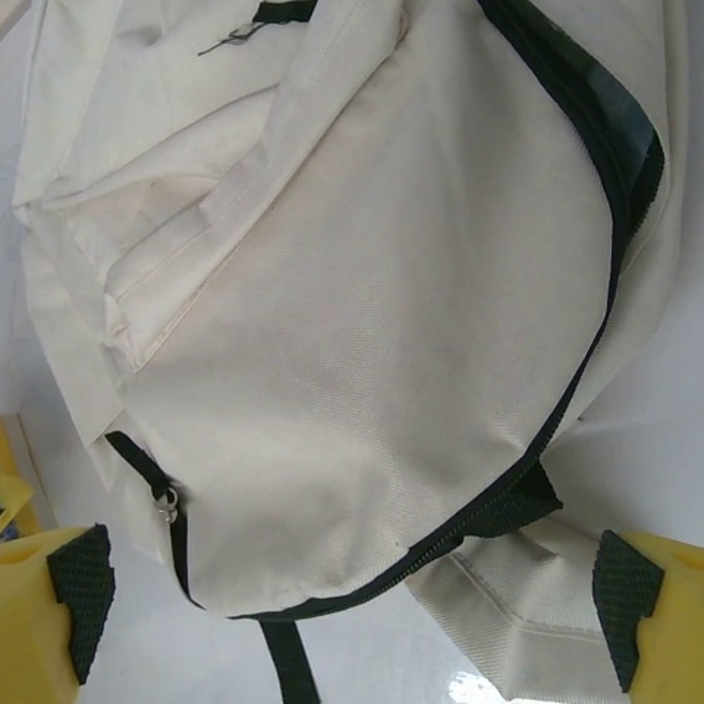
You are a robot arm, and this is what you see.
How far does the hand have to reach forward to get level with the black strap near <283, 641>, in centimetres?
13.5 cm
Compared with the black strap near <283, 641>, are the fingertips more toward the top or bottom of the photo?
top
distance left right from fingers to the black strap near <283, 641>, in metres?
0.035 m left
